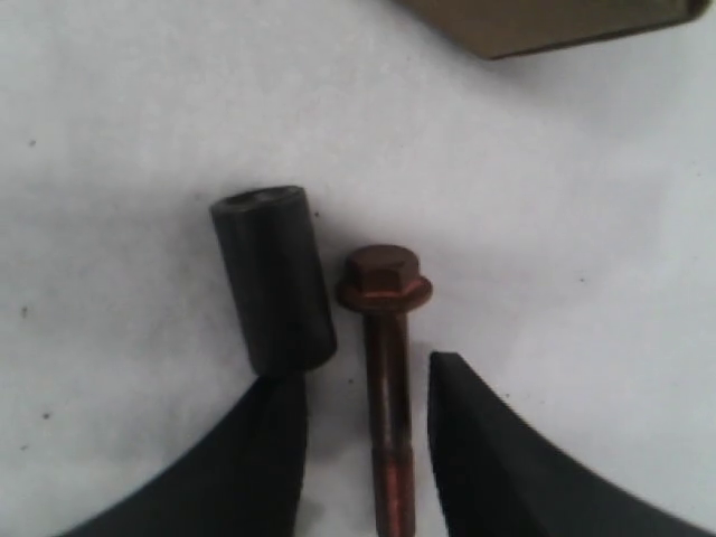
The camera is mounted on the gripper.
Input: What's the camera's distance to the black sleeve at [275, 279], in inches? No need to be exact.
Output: 4 inches.
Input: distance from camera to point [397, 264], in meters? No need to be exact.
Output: 0.11 meters.
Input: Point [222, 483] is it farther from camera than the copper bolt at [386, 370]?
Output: Nope.
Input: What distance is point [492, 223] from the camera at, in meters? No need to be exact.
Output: 0.14 meters.
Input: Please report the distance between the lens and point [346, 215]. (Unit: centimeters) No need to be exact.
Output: 12 centimeters.
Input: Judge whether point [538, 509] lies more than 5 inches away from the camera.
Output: Nope.
